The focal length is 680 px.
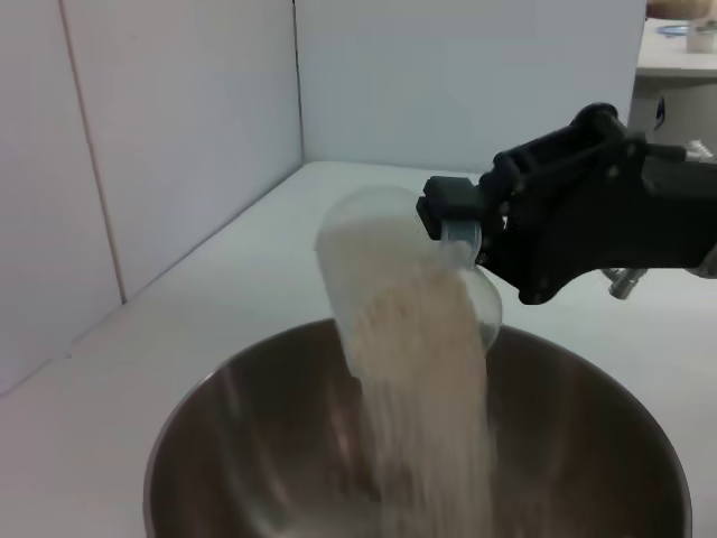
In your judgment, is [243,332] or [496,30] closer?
[243,332]

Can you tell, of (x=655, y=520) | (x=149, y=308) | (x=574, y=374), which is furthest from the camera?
(x=149, y=308)

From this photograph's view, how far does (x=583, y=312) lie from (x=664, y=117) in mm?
1312

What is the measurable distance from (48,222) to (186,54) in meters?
0.222

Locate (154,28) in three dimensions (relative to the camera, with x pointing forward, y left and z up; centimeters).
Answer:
(58.4, 16.7, 20.7)

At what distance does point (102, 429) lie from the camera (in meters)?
0.451

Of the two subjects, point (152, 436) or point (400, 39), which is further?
point (400, 39)

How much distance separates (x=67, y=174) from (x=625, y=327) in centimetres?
44.1

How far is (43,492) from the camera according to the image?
40.3 cm

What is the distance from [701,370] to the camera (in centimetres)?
48.6

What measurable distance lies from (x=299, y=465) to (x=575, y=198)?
20.9 cm

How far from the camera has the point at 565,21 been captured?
2.432ft

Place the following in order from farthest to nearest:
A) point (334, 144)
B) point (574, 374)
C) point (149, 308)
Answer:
point (334, 144), point (149, 308), point (574, 374)

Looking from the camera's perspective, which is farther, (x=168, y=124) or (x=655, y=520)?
(x=168, y=124)

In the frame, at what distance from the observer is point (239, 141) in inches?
29.48

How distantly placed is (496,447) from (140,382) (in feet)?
0.843

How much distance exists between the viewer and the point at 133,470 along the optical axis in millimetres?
417

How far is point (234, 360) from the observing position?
0.363 metres

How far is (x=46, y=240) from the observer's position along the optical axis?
1.649 feet

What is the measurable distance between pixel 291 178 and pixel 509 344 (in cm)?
52.8

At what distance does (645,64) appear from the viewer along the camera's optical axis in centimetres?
160.4

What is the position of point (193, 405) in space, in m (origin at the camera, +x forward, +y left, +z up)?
(0.332, 0.076, -0.065)

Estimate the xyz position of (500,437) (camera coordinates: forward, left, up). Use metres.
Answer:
(0.392, -0.085, -0.095)
